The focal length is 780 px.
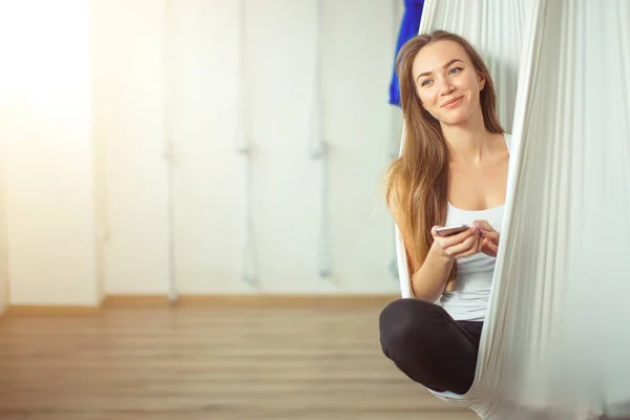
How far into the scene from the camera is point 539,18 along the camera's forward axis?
4.70ft

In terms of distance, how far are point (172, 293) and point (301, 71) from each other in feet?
3.68

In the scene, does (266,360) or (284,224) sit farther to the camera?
(284,224)

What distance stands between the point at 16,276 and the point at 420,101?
7.25ft

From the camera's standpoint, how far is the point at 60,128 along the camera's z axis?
320cm

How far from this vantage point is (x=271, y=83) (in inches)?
131

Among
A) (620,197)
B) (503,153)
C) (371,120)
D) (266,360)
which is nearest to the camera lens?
(620,197)

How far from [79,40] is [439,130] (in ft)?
6.32

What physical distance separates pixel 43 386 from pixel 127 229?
1.10 metres

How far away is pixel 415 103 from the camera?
5.82ft

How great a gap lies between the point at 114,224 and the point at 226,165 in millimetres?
556

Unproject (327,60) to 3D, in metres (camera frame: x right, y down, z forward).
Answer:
(0.05, -0.64, 3.34)

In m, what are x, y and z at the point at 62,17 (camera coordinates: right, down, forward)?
(-1.02, -0.78, 3.15)

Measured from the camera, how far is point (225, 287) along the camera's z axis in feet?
11.4

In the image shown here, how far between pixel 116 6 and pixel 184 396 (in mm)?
1779

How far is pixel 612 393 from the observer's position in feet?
4.76

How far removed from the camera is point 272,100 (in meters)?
3.35

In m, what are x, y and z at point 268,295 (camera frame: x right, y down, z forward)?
(-0.21, 0.38, 3.45)

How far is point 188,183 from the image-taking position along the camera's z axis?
3.39 metres

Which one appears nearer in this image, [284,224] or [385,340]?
[385,340]

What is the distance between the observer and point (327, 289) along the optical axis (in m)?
3.46

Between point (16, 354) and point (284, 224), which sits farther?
point (284, 224)

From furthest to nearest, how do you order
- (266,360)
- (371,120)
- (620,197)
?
1. (371,120)
2. (266,360)
3. (620,197)
